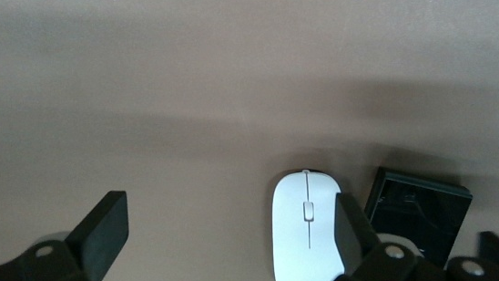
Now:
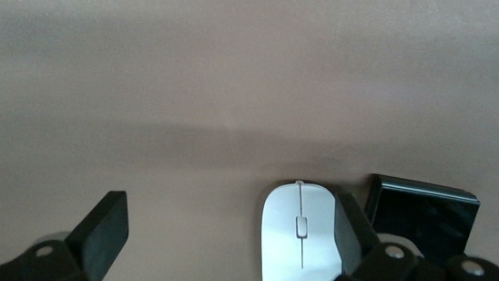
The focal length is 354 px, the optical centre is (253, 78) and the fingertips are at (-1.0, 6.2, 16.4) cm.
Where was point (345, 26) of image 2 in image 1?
[350, 31]
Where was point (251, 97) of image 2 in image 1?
[263, 93]
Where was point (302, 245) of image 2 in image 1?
[309, 228]
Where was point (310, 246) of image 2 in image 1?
[316, 229]
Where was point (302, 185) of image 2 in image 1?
[309, 174]
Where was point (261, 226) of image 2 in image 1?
[272, 212]
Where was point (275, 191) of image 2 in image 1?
[284, 179]
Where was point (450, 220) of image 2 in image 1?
[445, 211]
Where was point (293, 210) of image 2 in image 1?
[301, 196]
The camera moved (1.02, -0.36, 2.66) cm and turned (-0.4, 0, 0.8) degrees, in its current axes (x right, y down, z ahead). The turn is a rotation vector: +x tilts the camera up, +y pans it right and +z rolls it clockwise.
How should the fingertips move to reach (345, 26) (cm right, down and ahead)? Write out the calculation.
In image 1: (350, 31)
Lens distortion: small
Corrected for the turn = (350, 31) rotated by (0.4, 0, -0.8) degrees = (349, 27)
Disparity in x = 349 - 345 = 4 px, too small to triangulate
Estimated depth ~ 23.9 cm
Right of the camera = (x - centre x) * depth / focal length = (345 - 253) * 23.9 / 354 = 6.2 cm
Down from the camera = (y - centre y) * depth / focal length = (26 - 78) * 23.9 / 354 = -3.5 cm
From the fingertips = (right, down, depth) - fingertips = (6.2, -3.5, 23.9) - (-1.0, 6.2, 16.4) = (7.2, -9.7, 7.5) cm
If I closed now, would that point be between the fingertips? no
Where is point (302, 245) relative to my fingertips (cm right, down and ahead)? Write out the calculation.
In image 1: (309, 228)
Lens distortion: small
Corrected for the turn = (309, 228) rotated by (0.4, 0, -0.8) degrees = (311, 224)
Disparity in y = 224 - 245 = -21 px
Pixels from centre = 224 - 78 = 146 px
Depth = (focal length * move down - pixels from centre * move ahead) / disparity = (354 * (-0.36) - 146 * 2.66) / (-21) = (-127.44 - 388.36) / (-21) = -515.8 / (-21) = 24.6 cm
Right of the camera = (x - centre x) * depth / focal length = (302 - 253) * 24.6 / 354 = 3.4 cm
Down from the camera = (y - centre y) * depth / focal length = (245 - 78) * 24.6 / 354 = 11.6 cm
From the fingertips = (right, down, depth) - fingertips = (3.4, 11.6, 24.6) - (-1.0, 6.2, 16.4) = (4.4, 5.4, 8.2) cm
If I closed now, would that point be between the fingertips? no
